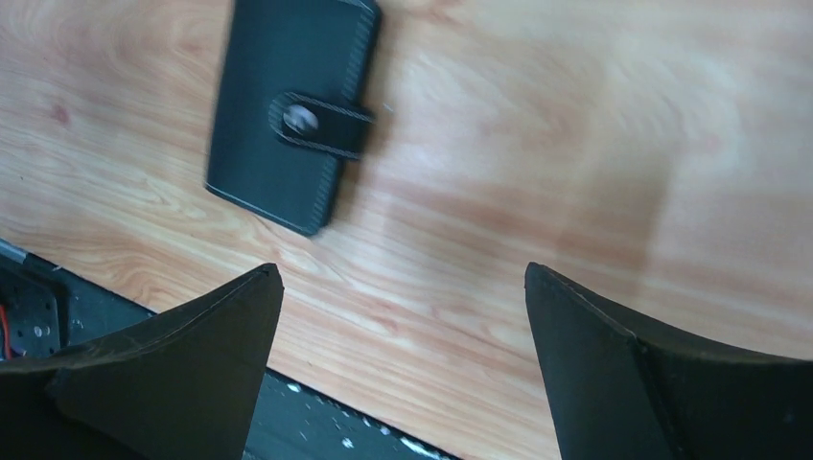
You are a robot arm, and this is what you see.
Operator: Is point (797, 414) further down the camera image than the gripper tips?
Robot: Yes
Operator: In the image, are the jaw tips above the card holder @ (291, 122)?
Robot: No
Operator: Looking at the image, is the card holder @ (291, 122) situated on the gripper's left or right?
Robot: Left
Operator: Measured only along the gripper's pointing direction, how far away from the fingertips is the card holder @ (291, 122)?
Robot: Around 4.9 cm
